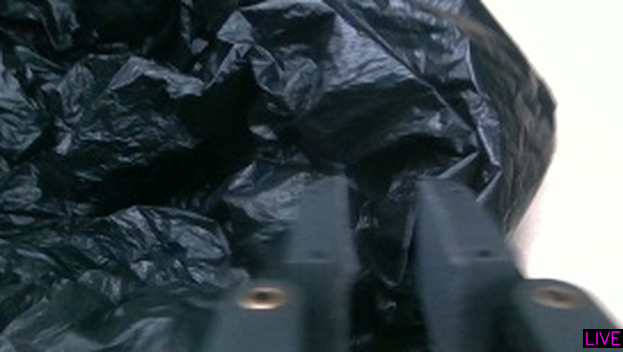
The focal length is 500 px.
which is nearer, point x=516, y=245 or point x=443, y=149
point x=443, y=149
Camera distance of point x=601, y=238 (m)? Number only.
0.182
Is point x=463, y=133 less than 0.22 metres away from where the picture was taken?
Yes.
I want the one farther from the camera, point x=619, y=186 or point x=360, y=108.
point x=619, y=186
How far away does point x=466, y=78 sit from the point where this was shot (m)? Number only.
0.142
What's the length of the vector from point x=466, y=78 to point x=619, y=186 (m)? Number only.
0.103
